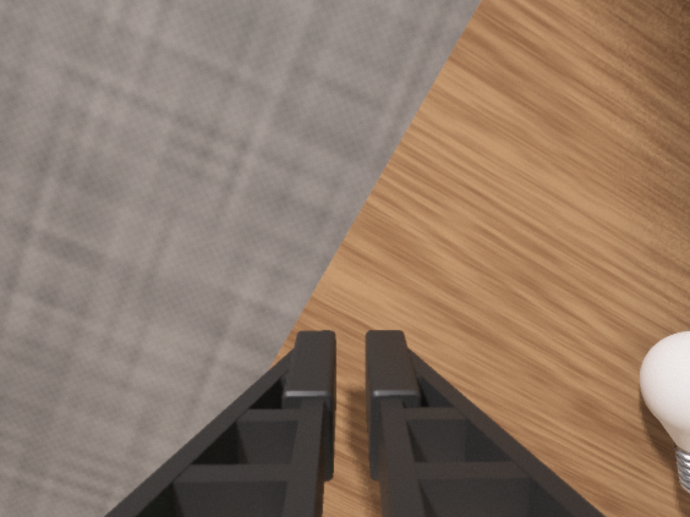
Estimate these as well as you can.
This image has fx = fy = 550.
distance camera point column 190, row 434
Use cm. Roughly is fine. 14 cm, roughly.
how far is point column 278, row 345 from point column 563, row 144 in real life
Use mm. It comes to 78 mm.
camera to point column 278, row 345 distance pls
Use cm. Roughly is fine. Estimated at 13 cm.
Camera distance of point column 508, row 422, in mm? Roughly 133 mm.
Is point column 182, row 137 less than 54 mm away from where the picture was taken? no
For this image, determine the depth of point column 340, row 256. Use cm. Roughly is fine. It's about 12 cm away.
